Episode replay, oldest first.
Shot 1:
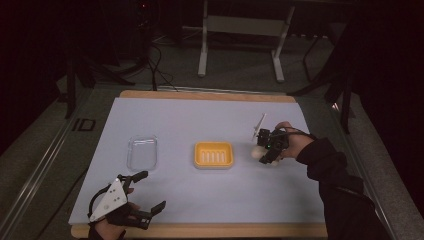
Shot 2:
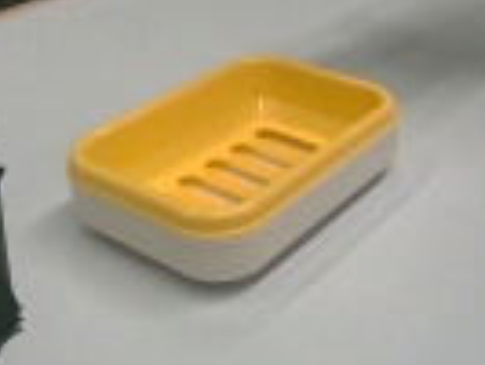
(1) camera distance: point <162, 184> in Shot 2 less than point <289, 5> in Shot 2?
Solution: Yes.
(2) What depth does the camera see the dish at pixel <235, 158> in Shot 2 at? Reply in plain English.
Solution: Seen from the camera, the dish at pixel <235, 158> in Shot 2 lies at a depth of 36.3 cm.
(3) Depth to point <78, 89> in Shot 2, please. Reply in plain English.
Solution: From the lens, point <78, 89> in Shot 2 is about 46.2 cm away.
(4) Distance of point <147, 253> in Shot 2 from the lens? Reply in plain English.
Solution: The distance between the lens and point <147, 253> in Shot 2 is 30.4 cm.
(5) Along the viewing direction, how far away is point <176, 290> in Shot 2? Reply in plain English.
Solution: Point <176, 290> in Shot 2 lies at roughly 30.3 cm from the camera.
